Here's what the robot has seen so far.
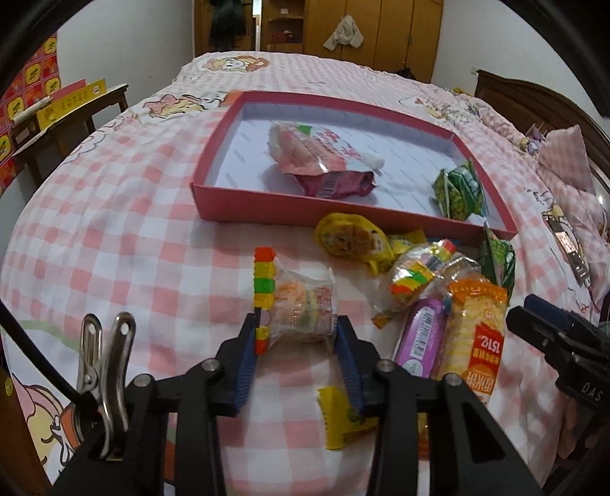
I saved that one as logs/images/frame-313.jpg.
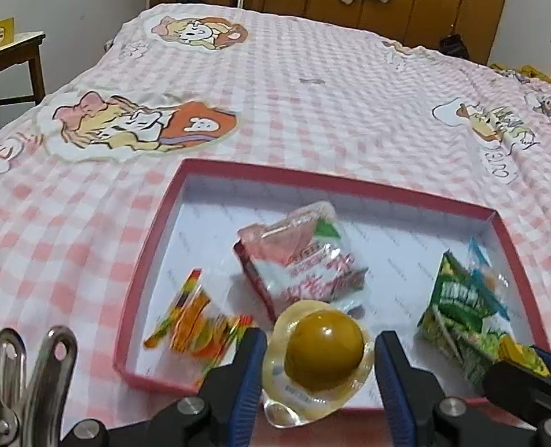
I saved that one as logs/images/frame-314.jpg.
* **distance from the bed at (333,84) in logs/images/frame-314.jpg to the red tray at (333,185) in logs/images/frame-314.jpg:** 497 millimeters
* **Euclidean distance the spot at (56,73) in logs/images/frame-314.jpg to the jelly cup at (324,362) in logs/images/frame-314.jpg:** 2270 millimeters
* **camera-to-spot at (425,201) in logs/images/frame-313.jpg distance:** 184 millimeters
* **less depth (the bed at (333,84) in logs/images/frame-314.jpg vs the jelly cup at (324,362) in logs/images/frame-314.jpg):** The jelly cup
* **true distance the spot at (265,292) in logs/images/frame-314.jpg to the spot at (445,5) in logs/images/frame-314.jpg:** 3010 millimeters
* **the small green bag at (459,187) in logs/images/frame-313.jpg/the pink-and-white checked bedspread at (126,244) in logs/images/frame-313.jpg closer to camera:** The pink-and-white checked bedspread
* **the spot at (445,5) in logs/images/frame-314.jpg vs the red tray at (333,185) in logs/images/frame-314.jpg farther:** The spot at (445,5) in logs/images/frame-314.jpg
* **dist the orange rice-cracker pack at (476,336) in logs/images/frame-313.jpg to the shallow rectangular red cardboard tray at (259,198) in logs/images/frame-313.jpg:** 139 millimeters
